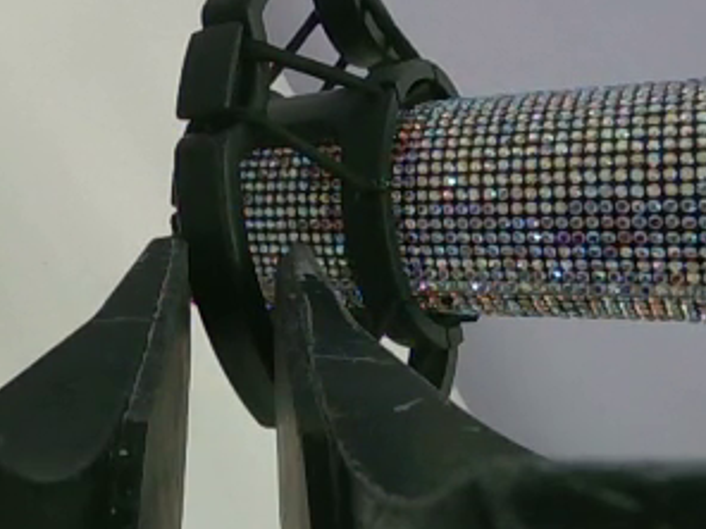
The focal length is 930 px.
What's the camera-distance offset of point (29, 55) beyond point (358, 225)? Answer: 0.463 metres.
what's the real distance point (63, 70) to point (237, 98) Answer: 0.539 metres.
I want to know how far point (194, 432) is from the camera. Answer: 0.601 metres.
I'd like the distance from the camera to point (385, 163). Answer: 0.165 metres.
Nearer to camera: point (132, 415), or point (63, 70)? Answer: Point (132, 415).
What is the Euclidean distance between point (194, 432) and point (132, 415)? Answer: 0.535 metres.
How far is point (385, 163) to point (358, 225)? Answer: 0.012 metres.
